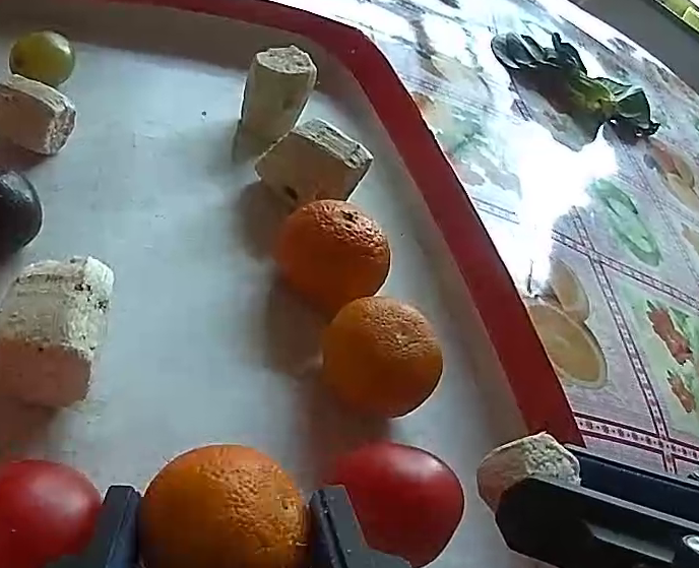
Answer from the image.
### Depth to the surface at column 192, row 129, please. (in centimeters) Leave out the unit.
24.7

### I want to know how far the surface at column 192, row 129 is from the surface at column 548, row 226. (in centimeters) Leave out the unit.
19.2

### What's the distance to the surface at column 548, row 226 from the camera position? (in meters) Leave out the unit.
0.327

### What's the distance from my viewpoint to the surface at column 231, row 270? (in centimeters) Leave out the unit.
20.0

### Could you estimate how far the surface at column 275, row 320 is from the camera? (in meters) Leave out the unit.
0.193

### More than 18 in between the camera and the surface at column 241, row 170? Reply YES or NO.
NO

